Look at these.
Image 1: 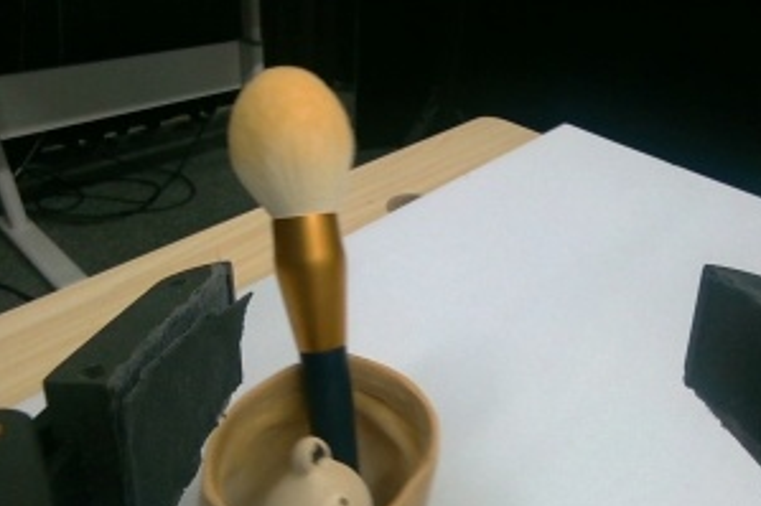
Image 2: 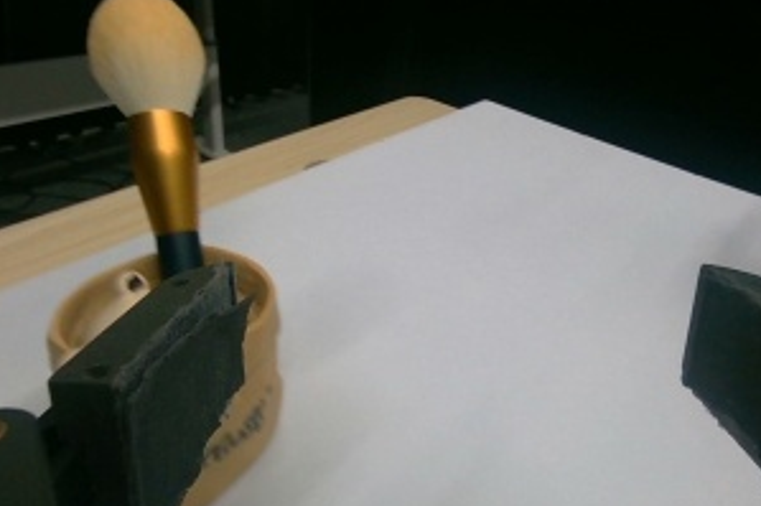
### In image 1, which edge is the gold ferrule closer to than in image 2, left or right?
right

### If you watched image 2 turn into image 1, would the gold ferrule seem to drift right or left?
right

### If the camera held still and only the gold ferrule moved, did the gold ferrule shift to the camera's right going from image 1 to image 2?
no

